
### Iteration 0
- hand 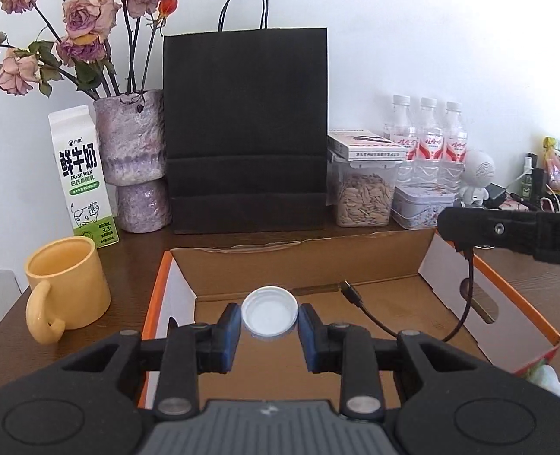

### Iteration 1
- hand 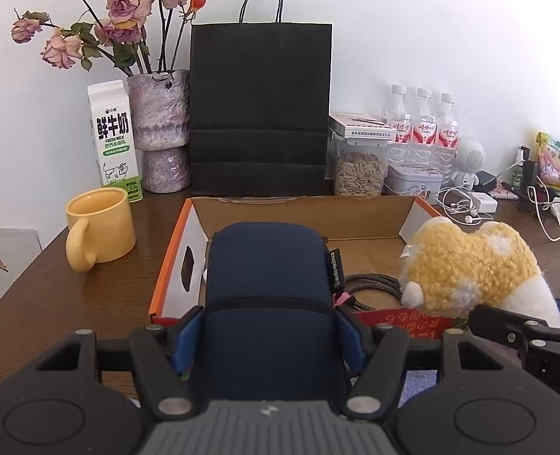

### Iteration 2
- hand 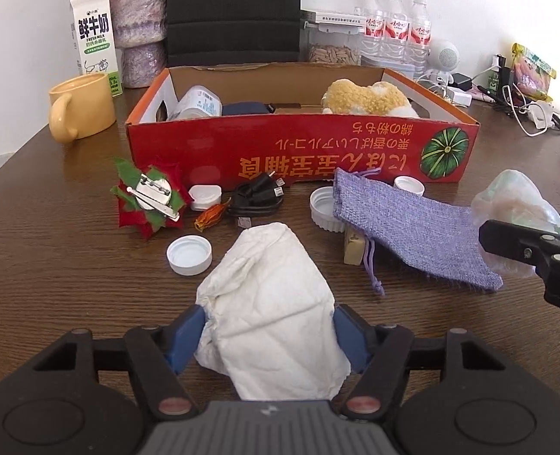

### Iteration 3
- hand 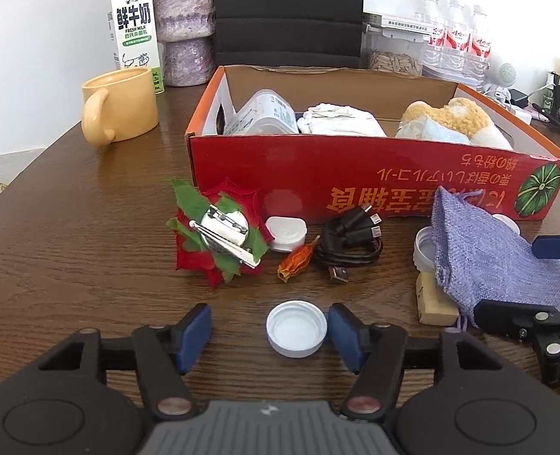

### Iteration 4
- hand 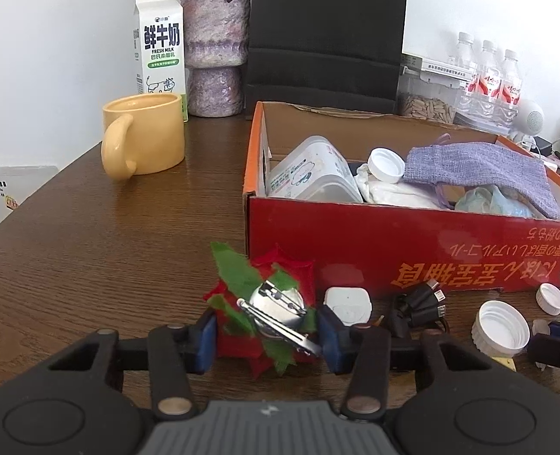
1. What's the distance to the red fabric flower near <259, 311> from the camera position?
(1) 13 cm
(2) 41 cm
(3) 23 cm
(1)
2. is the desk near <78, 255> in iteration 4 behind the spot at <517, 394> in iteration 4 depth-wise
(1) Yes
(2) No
(1)
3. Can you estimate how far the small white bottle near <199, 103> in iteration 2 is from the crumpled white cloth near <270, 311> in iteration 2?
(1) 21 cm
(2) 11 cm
(1)
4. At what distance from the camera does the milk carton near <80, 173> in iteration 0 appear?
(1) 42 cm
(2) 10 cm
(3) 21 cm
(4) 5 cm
(1)
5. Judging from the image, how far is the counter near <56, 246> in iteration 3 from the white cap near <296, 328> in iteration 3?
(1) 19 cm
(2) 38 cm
(1)
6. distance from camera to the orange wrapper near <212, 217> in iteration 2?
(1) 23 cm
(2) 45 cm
(1)
